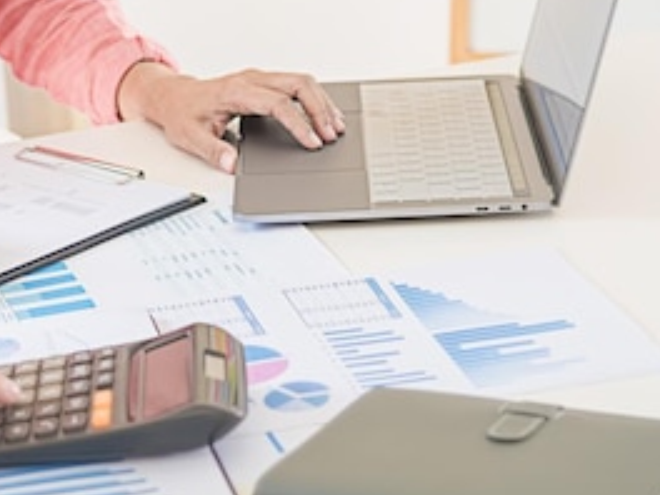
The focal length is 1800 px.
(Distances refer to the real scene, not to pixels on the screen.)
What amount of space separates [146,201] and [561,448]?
57 cm

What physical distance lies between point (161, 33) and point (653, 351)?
80.0 inches

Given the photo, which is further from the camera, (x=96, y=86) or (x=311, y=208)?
(x=96, y=86)

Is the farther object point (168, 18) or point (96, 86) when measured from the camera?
point (168, 18)

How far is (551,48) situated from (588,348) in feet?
1.53

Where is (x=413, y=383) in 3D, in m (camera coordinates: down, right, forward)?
(0.08, 0.05, 1.12)

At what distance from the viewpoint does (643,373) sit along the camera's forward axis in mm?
1145

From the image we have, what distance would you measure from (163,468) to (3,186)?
52 centimetres

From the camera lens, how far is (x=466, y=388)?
112cm

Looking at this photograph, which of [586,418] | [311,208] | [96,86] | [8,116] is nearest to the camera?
[586,418]

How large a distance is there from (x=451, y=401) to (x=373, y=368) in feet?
0.41

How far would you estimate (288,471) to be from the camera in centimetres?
95

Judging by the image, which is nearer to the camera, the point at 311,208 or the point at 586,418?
the point at 586,418

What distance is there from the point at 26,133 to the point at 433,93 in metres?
1.46

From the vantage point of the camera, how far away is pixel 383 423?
1000 mm

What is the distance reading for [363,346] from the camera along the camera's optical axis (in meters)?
1.18

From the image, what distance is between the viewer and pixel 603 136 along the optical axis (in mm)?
1601

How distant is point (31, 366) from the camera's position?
1.08 meters

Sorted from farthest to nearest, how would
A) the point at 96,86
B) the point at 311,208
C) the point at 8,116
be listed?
the point at 8,116 → the point at 96,86 → the point at 311,208

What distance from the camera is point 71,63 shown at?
1822mm

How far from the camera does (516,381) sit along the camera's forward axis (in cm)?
113

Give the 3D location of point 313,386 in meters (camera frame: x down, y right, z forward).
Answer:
(0.09, -0.01, 1.12)

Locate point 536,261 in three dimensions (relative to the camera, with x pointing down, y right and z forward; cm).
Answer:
(1, 15, 133)
